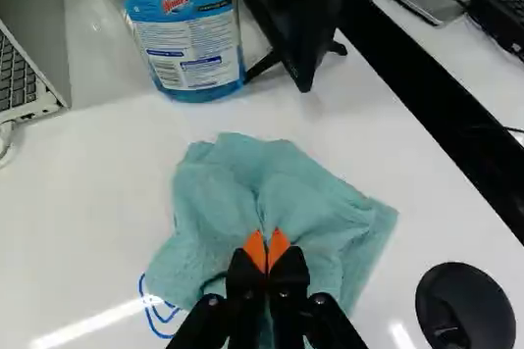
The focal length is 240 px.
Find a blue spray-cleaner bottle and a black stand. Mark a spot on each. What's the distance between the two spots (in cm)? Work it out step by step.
Blue spray-cleaner bottle: pixel (185, 44), depth ≈ 22.7 cm
Black stand: pixel (288, 15), depth ≈ 21.8 cm
Gap in the image plane ≈ 10.2 cm
Depth gap = 22.7 - 21.8 = 0.9 cm
Straight-line distance = √(gap in the image plane² + depth gap²) = √(10.2² + 0.9²) = 10.2 cm
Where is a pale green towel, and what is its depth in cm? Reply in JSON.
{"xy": [225, 192], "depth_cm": 22.4}
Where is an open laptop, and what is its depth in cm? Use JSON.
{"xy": [4, 65], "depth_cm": 30.3}
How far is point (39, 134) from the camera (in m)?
0.275
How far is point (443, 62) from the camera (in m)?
0.318
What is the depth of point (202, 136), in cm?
27.7
